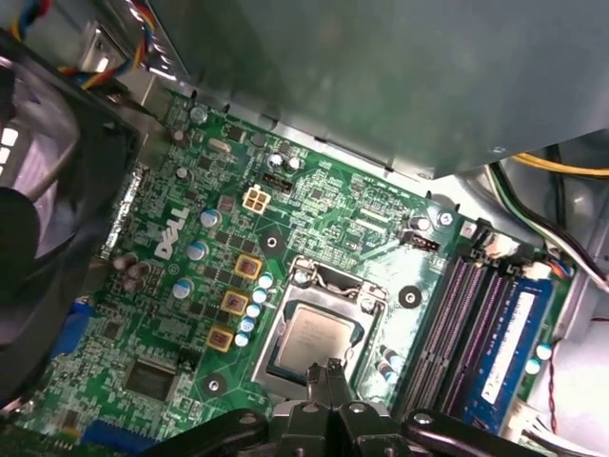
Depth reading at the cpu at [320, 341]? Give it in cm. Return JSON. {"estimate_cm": 18.3}
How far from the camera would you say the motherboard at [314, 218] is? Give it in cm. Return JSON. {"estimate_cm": 18.8}
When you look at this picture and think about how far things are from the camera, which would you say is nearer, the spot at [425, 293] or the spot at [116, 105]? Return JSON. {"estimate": "spot at [116, 105]"}
